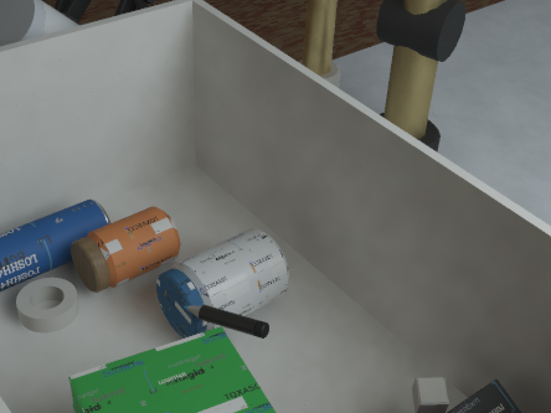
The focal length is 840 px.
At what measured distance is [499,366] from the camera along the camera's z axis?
716 millimetres

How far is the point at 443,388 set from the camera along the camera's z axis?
68.3cm

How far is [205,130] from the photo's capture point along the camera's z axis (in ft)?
3.224

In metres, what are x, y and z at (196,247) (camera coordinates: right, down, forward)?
(-0.085, 0.044, 0.916)

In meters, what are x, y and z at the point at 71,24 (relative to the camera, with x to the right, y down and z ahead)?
(-0.211, -0.189, 0.879)

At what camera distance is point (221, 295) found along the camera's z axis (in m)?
0.776

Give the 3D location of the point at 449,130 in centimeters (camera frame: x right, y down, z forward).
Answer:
(23.7, -10.3, 113.0)

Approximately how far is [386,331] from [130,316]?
9.95 inches

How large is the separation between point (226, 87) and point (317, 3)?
25.7cm

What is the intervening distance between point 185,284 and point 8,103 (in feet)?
0.830

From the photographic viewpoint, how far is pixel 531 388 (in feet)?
2.276

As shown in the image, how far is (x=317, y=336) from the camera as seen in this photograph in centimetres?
82.0

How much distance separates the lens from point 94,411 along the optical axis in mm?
593

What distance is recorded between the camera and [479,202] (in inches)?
26.10

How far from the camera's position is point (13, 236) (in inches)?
32.98
